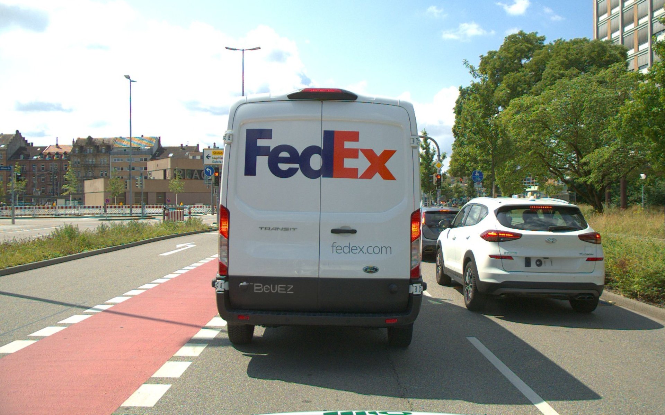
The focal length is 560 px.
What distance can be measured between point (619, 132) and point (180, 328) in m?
15.8

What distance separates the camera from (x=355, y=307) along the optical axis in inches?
201

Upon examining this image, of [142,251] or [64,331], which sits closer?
[64,331]

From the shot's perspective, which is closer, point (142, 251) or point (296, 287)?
point (296, 287)

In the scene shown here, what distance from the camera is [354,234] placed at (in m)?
5.19

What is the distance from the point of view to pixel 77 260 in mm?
13819

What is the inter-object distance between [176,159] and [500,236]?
7677 centimetres

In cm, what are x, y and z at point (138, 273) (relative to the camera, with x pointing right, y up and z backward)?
(-418, -139, -1173)

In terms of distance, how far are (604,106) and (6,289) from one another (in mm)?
28462

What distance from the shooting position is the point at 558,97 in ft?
102

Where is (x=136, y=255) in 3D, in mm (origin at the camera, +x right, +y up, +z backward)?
(-5659, -1368, -15706)

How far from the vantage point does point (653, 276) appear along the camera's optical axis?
8.83 m

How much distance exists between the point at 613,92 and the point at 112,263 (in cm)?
2693

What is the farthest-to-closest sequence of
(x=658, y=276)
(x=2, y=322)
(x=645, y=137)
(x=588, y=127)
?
(x=588, y=127), (x=645, y=137), (x=658, y=276), (x=2, y=322)

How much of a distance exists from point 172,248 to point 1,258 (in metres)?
6.32

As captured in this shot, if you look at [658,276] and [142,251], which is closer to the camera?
[658,276]

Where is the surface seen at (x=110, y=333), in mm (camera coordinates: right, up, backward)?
(-2659, -1442, -6539)

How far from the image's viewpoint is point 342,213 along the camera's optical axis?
5.20 meters

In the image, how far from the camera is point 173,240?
21.3 m

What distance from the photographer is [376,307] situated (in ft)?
16.7

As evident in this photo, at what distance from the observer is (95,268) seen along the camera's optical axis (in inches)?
492

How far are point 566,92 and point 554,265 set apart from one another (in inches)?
1005

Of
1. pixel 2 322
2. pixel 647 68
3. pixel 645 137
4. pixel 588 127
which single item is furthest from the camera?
pixel 588 127
